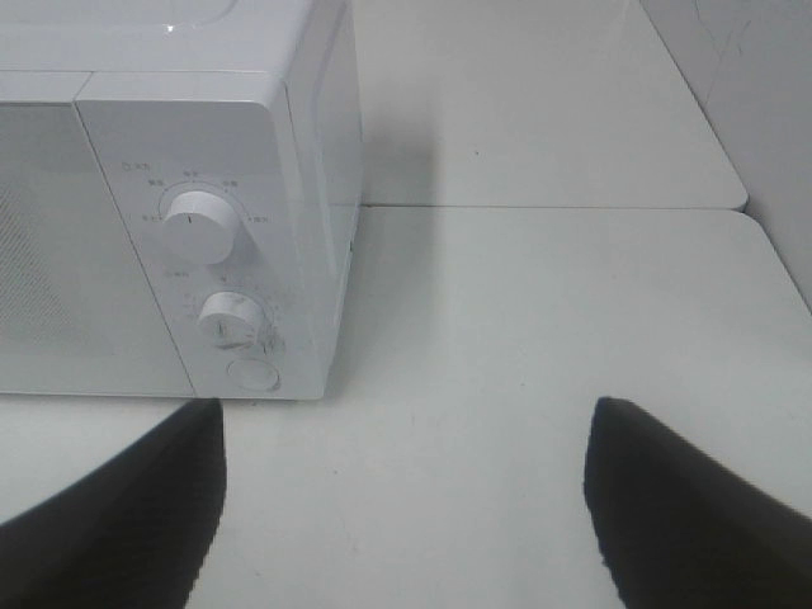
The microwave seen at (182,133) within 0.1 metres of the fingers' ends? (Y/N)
N
